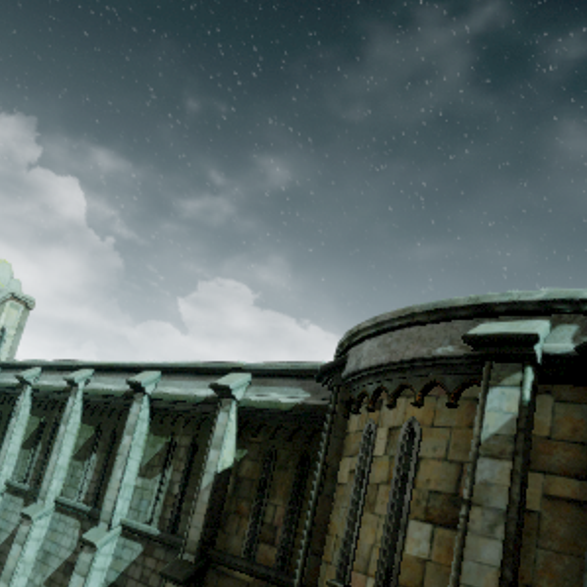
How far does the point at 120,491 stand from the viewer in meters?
16.4

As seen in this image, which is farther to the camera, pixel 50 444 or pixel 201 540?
pixel 50 444

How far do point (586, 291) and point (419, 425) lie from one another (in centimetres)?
272

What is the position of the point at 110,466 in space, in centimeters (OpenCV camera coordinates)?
(-546, 519, 1768)

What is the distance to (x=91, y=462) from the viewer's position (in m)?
18.4

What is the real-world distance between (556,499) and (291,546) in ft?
22.0

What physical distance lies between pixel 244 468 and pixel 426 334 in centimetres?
694

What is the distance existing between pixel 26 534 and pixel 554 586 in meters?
15.8

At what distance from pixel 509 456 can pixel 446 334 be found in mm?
1958

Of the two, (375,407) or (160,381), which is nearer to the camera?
(375,407)

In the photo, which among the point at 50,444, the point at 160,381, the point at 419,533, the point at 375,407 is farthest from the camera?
the point at 50,444

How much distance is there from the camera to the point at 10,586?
17190 mm

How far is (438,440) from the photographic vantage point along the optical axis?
888 cm

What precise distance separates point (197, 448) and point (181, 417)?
122cm

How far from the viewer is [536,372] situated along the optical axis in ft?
27.3

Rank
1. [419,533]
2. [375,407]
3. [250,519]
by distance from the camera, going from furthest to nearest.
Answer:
1. [250,519]
2. [375,407]
3. [419,533]

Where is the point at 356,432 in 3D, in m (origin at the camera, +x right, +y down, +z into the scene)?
(0.98, 2.40, 10.72)

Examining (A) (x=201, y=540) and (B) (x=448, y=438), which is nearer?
(B) (x=448, y=438)

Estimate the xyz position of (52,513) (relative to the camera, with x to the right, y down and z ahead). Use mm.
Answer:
(-7670, 7022, 18481)

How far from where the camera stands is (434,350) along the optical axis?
9.17 m

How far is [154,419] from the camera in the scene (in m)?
17.3

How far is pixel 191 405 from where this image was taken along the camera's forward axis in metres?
16.3

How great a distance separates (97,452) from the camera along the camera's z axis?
60.6ft
